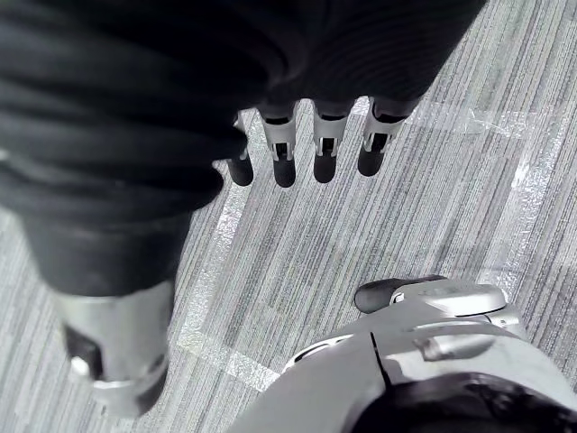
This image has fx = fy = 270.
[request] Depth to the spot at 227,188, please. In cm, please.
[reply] 62.8 cm or so.
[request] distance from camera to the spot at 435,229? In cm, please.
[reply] It's 52.2 cm away.
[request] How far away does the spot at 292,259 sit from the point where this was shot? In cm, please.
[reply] Roughly 58.0 cm from the viewpoint.
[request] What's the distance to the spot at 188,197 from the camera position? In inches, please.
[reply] It's about 2.4 in away.
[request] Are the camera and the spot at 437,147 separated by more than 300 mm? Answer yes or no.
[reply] Yes.
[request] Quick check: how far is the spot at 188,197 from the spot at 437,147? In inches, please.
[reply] I get 23.2 in.
